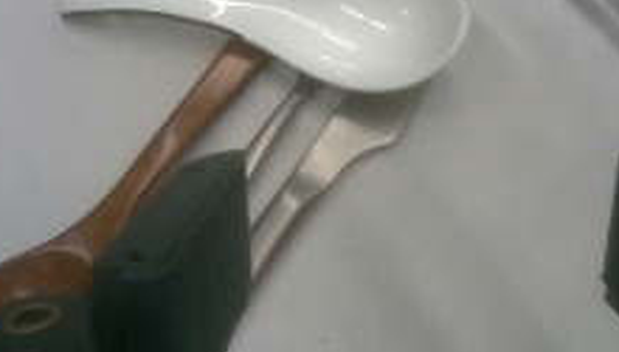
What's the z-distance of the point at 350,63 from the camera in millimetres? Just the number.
181
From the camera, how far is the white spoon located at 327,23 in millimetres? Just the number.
188
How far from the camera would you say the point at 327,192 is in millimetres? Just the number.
185
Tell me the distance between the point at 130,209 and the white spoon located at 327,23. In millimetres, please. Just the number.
79
